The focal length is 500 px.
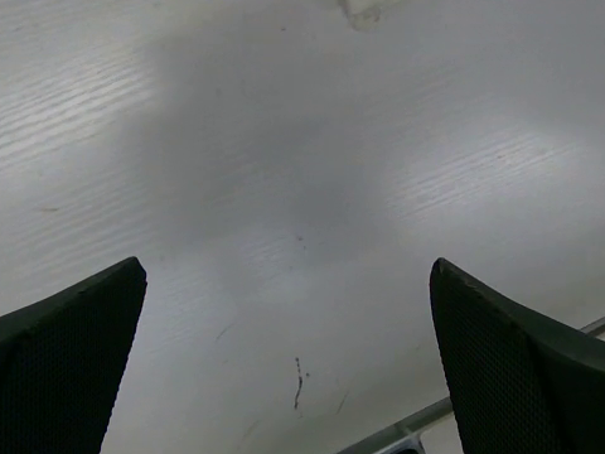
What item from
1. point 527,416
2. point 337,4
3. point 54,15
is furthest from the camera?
point 337,4

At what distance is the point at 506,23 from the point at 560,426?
0.291 meters

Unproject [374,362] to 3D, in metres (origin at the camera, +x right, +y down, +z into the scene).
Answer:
(0.051, 0.095, 0.351)

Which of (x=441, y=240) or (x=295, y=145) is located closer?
(x=295, y=145)

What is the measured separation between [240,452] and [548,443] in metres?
0.307

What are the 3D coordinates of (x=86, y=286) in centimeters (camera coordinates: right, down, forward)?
(-5.1, 1.4, 11.8)

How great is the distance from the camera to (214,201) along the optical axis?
291 mm

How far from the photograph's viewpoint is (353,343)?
1.125 ft

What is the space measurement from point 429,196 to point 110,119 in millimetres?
200

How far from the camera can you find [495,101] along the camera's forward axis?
12.43 inches

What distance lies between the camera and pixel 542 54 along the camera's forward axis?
12.36 inches

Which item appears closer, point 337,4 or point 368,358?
point 337,4

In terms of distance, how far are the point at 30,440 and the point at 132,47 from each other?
0.715 feet

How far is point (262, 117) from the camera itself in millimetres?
284

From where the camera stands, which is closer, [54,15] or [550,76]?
[54,15]

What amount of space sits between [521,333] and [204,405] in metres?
0.279

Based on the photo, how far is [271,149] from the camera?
290 millimetres

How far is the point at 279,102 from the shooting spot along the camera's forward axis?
284mm

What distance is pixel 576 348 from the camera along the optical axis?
8.2 centimetres

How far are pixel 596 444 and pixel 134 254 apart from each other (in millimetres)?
263

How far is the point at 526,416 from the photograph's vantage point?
8.3cm

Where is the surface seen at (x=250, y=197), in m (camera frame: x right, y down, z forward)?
(-0.031, -0.018, 0.296)

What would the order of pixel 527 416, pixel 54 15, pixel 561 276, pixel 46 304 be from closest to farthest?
pixel 527 416 → pixel 46 304 → pixel 54 15 → pixel 561 276
